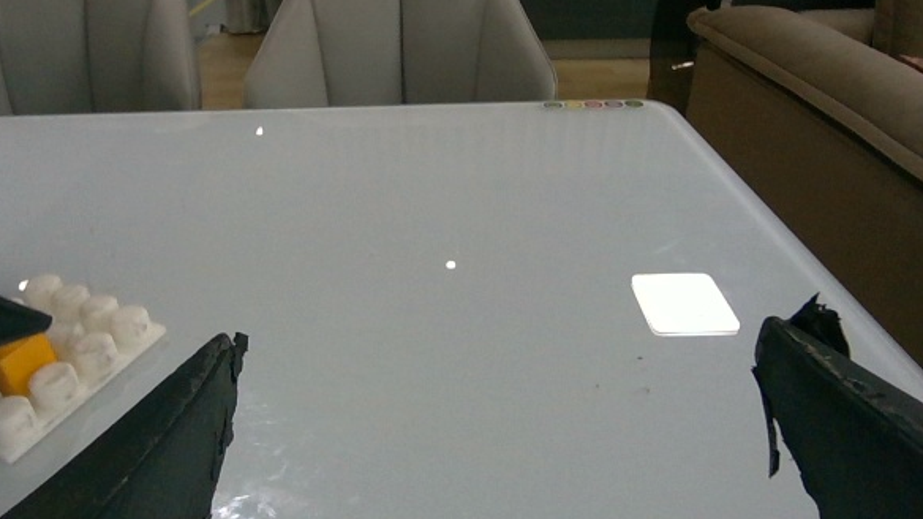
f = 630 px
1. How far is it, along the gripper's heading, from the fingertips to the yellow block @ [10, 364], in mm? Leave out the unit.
203
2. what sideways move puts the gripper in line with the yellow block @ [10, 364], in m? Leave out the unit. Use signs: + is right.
-0.260
